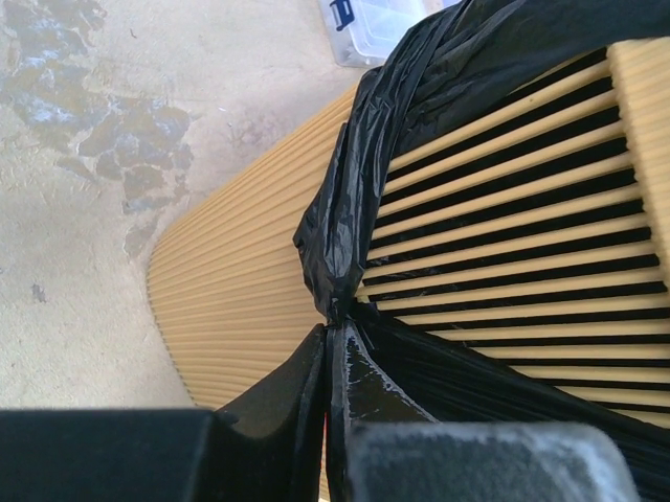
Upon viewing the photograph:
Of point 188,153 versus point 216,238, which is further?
point 188,153

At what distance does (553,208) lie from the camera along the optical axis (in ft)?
0.322

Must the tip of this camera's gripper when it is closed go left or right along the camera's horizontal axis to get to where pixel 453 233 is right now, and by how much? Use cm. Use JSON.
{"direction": "right", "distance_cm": 3.2}

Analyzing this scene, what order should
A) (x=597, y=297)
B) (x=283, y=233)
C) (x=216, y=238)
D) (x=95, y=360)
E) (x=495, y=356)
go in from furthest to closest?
(x=95, y=360), (x=216, y=238), (x=283, y=233), (x=495, y=356), (x=597, y=297)

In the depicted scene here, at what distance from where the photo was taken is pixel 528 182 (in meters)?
0.102

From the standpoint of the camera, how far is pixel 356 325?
136mm

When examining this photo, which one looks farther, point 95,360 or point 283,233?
point 95,360

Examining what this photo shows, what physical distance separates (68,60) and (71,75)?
1.0 centimetres

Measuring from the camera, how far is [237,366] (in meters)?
0.236

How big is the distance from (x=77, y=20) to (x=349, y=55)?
0.241 meters

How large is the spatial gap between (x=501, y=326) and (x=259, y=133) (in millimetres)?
311

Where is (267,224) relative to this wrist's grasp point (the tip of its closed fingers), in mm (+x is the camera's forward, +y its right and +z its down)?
(50, -29, -37)

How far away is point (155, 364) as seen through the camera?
28.9 centimetres

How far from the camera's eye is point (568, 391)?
0.347ft

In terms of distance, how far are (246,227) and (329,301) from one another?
9.9cm

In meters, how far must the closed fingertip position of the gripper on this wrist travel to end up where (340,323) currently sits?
0.020

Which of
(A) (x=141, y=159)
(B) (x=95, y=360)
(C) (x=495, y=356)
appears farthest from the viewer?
(A) (x=141, y=159)

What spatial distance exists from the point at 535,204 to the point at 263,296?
0.428 feet

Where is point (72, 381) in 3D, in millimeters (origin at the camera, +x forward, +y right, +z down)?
(258, -147, 73)

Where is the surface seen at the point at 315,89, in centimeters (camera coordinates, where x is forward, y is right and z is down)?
(43.4, -1.8, -15.5)

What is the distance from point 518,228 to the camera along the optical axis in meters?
0.105

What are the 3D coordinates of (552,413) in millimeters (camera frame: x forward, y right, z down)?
(104, 52, 39)

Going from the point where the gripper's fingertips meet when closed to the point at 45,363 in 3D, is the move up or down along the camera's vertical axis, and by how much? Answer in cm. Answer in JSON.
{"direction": "down", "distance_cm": 3.6}

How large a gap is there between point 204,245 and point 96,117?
0.421 ft

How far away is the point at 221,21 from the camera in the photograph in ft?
1.228

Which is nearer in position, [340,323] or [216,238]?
[340,323]

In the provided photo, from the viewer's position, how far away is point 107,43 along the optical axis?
0.308 meters
